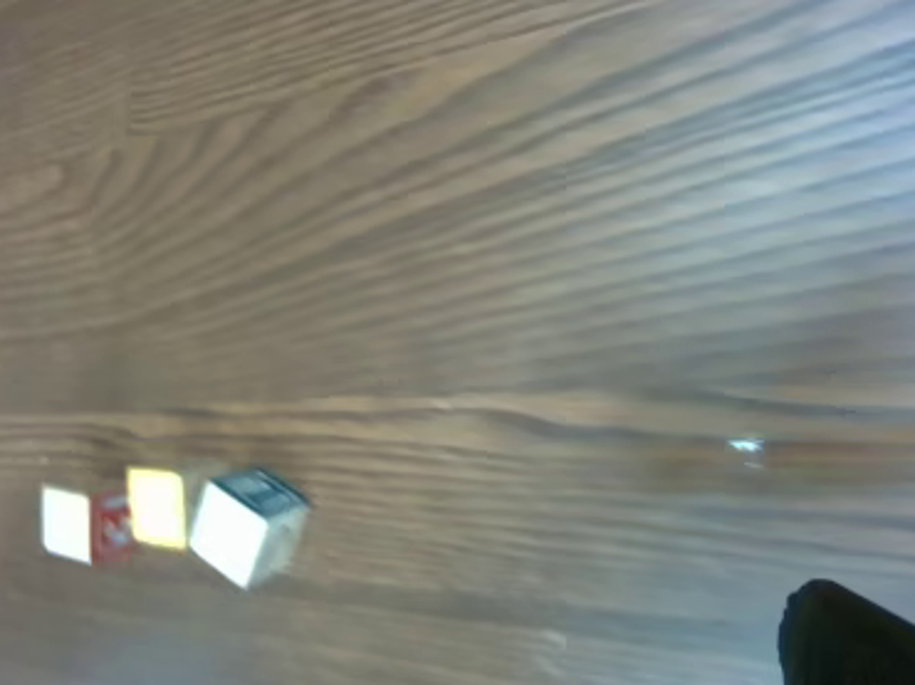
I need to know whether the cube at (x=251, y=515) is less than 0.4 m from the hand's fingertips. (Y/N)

Y

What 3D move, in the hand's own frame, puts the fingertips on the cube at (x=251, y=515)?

left: 0.058 m, then down: 0.119 m, then forward: 0.173 m

